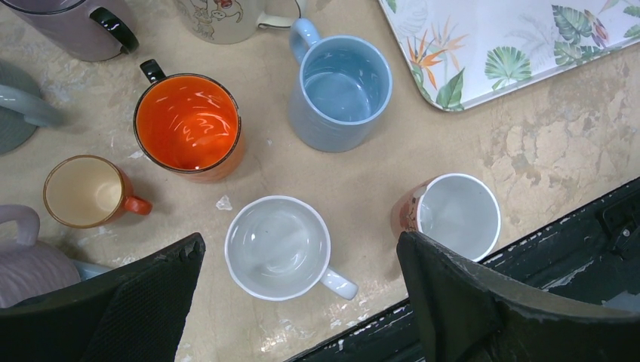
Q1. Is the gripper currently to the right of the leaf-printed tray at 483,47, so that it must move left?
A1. No.

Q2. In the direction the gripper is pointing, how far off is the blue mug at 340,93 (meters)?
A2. 0.257

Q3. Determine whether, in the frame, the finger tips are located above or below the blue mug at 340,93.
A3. Below.

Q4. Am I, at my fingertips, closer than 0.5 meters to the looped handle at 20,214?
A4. Yes.

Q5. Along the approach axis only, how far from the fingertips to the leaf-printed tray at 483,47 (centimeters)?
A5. 34.1

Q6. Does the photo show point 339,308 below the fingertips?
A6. Yes.

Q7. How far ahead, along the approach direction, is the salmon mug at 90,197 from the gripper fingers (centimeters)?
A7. 11.5

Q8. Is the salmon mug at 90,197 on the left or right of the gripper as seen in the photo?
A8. left

